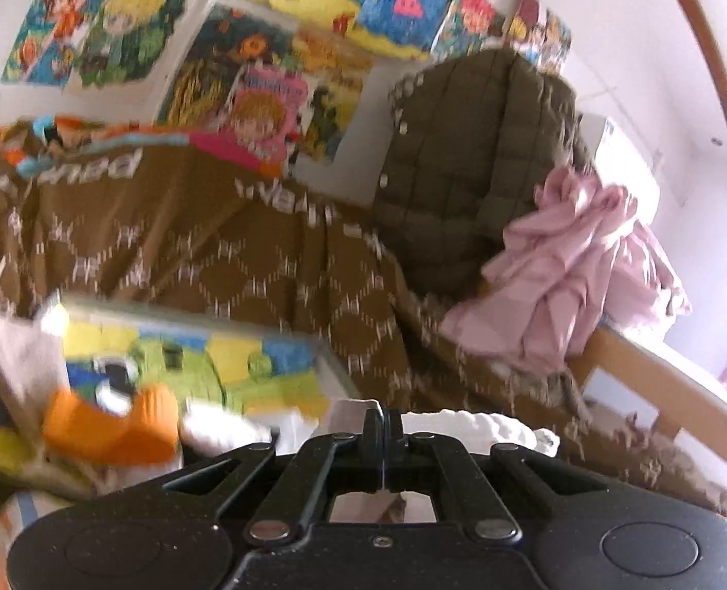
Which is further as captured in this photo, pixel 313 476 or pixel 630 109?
pixel 630 109

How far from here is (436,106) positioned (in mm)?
833

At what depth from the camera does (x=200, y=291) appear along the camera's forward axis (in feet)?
1.59

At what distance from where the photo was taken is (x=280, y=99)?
972 mm

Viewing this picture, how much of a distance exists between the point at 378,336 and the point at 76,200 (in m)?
0.50

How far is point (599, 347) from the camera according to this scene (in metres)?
0.55

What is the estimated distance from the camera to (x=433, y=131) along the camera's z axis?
2.748ft

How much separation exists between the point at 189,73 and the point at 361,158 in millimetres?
590

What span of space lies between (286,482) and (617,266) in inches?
26.95

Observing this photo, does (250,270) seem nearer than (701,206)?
Yes

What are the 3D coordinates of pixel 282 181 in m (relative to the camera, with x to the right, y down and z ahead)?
(-0.158, -0.221, 0.712)

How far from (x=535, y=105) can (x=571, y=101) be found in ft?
0.48

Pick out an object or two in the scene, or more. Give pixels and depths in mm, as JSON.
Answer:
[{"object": "orange soft toy", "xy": [112, 425], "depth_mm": 194}]

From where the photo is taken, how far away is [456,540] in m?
0.05

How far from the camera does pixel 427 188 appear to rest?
854mm

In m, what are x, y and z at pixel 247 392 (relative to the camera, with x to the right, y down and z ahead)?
(-0.130, 0.106, 0.403)

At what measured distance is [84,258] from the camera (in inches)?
15.40

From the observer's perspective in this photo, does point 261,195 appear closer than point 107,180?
No
